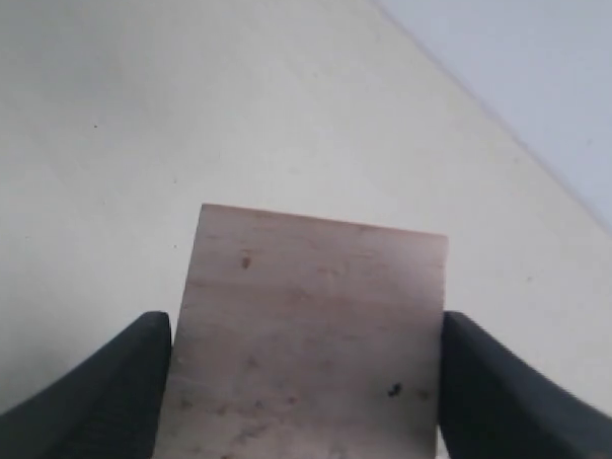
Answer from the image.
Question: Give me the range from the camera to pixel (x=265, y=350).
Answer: 11 centimetres.

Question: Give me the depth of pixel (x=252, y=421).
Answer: 11 centimetres.

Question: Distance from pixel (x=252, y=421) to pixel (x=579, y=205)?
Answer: 36 centimetres.

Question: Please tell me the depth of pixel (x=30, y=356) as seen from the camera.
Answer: 29 centimetres.

